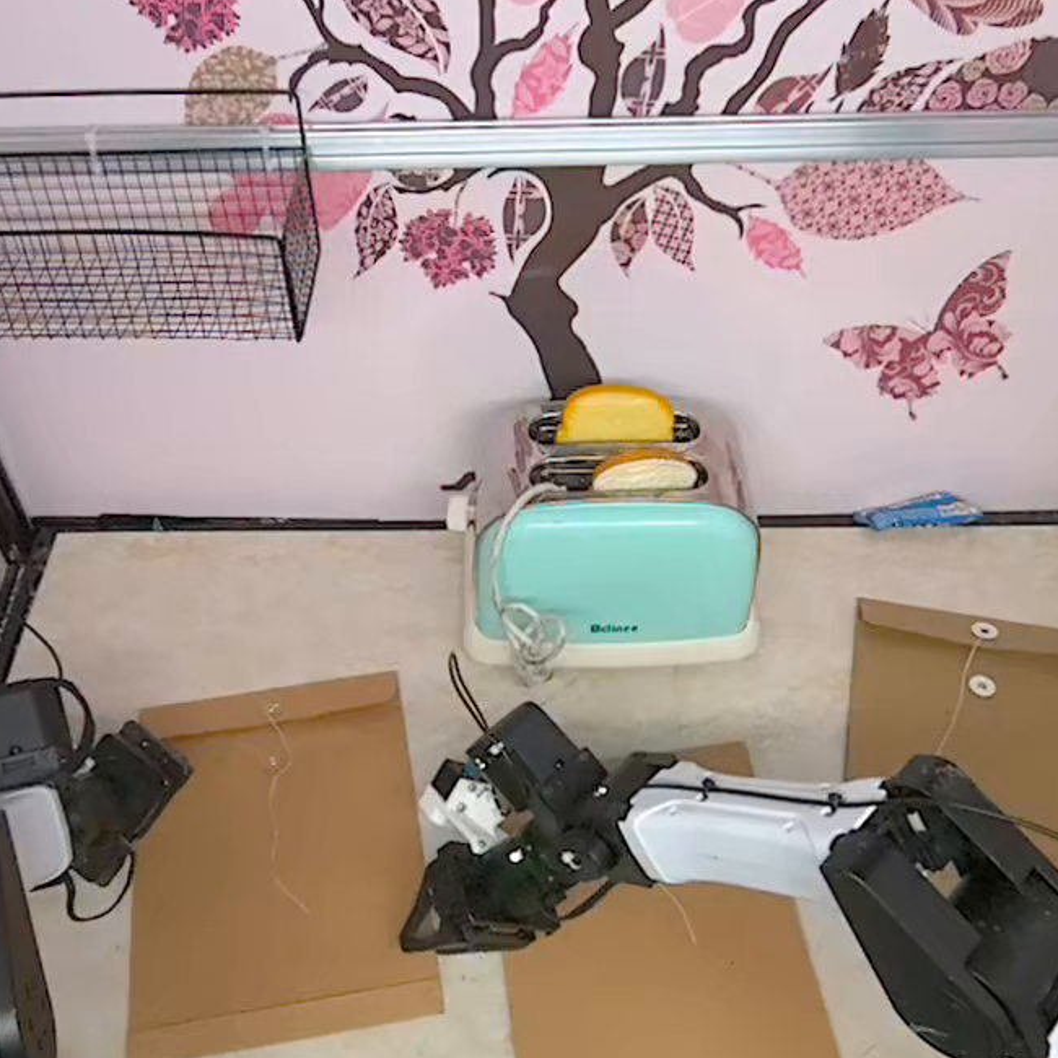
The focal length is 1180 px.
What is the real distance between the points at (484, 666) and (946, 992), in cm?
62.9
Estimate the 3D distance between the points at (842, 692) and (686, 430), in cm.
28.5
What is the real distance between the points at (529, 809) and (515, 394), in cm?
47.5
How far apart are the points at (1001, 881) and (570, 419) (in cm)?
59.5
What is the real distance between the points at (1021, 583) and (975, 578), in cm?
4.6
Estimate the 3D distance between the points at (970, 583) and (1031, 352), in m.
0.232
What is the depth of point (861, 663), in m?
1.119
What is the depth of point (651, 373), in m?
1.150
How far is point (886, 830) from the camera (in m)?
0.600
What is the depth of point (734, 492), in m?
1.040
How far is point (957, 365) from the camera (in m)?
1.139
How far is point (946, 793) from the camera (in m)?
0.586
